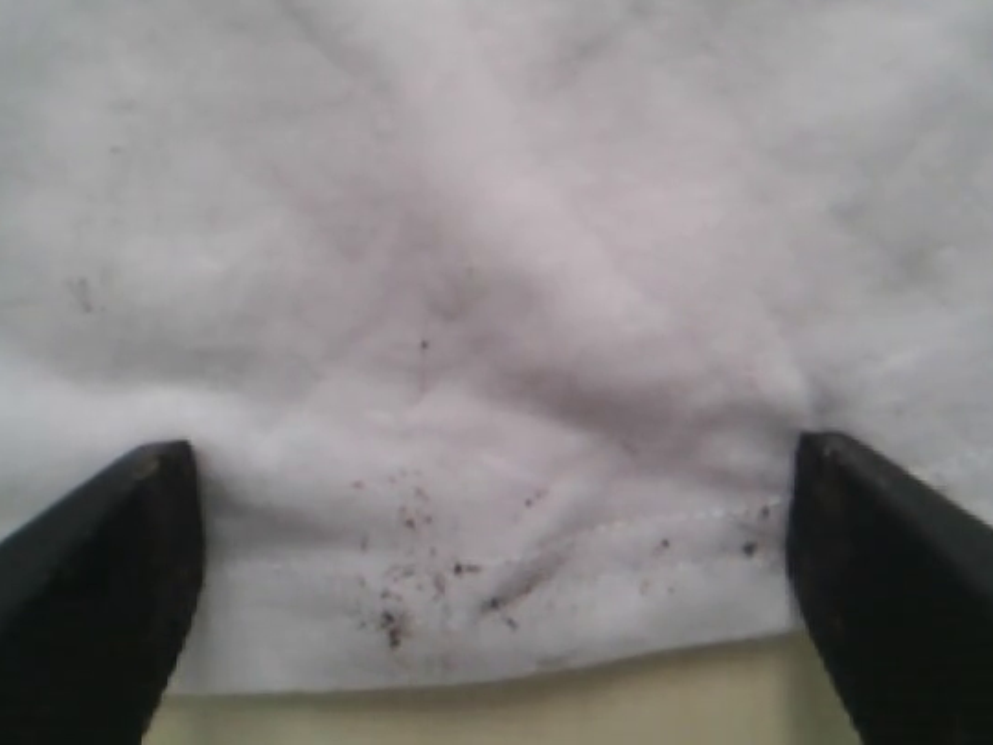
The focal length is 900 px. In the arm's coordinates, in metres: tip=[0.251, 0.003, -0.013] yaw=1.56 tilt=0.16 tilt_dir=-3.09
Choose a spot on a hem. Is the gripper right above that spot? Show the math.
Hem: pixel (639, 550)
Where the gripper would land: (500, 503)
Error right in the image ~ 0.018 m
Error up in the image ~ -0.007 m
Image right, in the arm's axes = (cos(yaw), sin(yaw)) = (cos(1.56), sin(1.56)) = (0.011, 1.000)
Image up, in the arm's axes = (-sin(yaw), cos(yaw)) = (-1.000, 0.011)
Move = error right * image right + error up * image up = 0.018 * (0.011, 1.000) + (-0.007) * (-1.000, 0.011) = (0.007, 0.018) m
New position = tip + move = (0.251, 0.003) + (0.007, 0.018) = (0.258, 0.021) m
Distance to move = sqrt(0.007**2 + 0.018**2) = 0.019 m
Lined up (within 0.02 m)? 0.019 < 0.02, so yes
